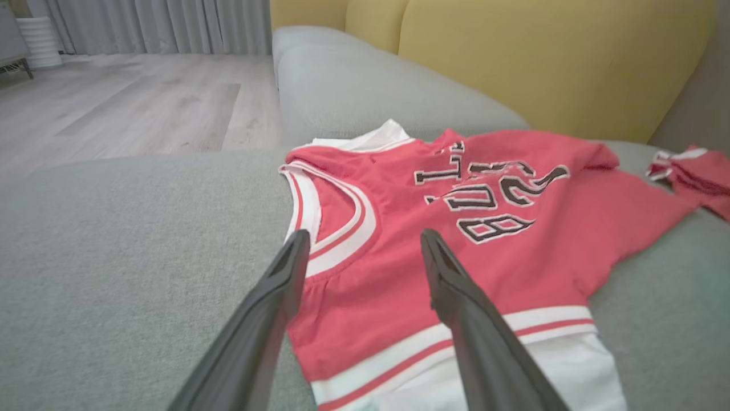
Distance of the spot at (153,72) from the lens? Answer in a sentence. I'd estimate 210.9 cm.
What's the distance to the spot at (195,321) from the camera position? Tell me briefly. 15.1 cm, roughly.
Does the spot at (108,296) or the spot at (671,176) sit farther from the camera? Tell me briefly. Probably the spot at (671,176).
